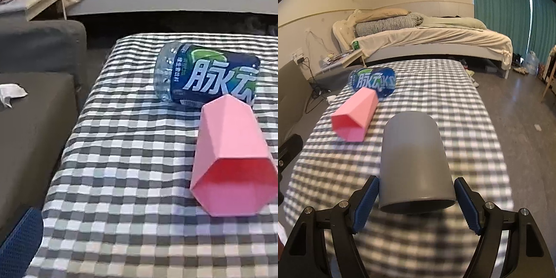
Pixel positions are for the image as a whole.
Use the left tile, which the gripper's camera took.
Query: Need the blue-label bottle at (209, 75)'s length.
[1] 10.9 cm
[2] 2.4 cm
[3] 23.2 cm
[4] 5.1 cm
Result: 1
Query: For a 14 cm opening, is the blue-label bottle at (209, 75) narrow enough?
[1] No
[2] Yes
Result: 2
